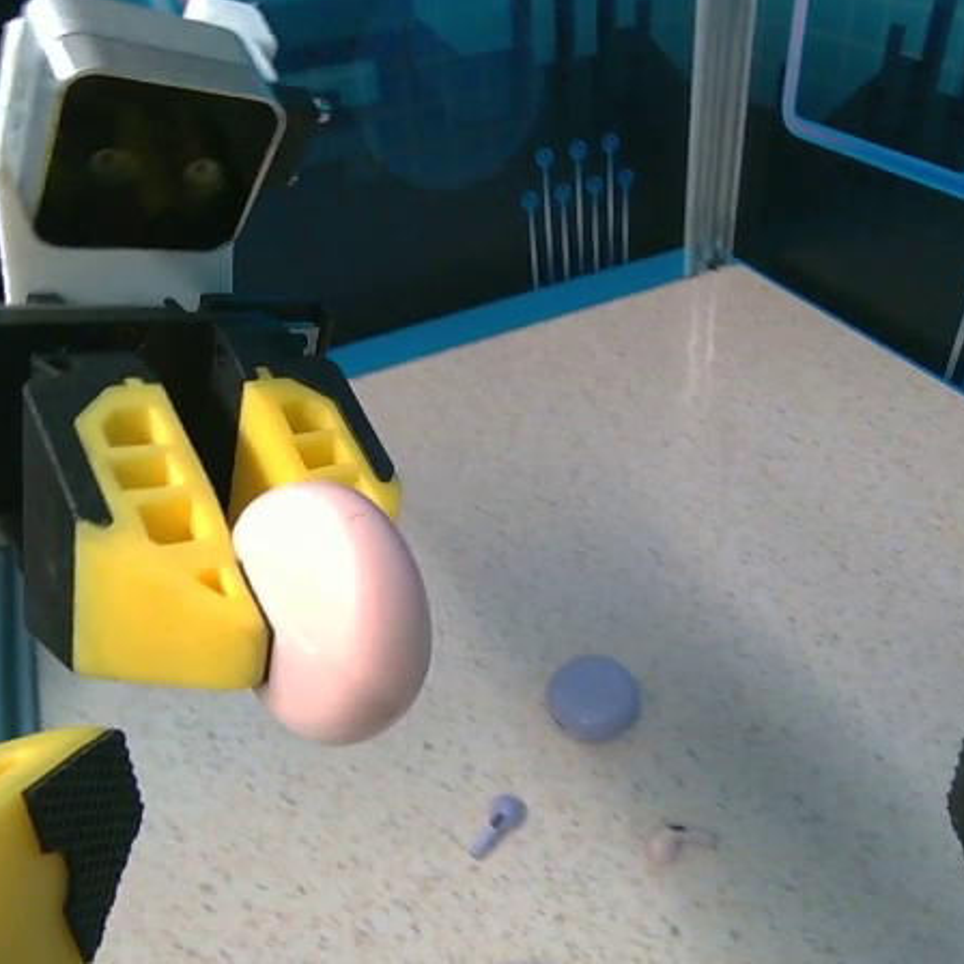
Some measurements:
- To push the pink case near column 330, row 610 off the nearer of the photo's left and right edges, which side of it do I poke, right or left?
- right
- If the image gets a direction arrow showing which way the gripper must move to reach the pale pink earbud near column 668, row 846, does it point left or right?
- right
